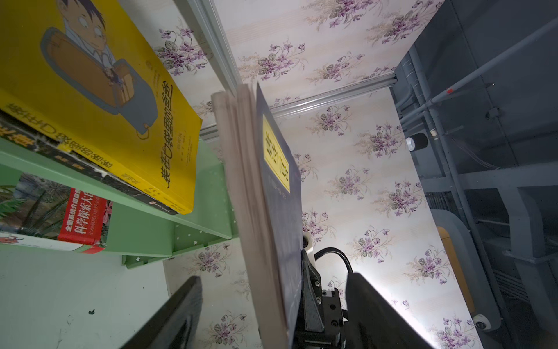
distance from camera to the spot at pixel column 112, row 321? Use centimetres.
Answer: 42.0 cm
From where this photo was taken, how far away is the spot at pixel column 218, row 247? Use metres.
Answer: 0.716 m
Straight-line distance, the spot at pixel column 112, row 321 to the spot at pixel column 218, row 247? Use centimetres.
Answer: 33.2 cm
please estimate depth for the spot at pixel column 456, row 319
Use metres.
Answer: 0.660 m
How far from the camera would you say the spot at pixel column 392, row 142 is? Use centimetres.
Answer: 73.7 cm
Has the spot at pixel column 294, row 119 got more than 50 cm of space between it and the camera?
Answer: Yes
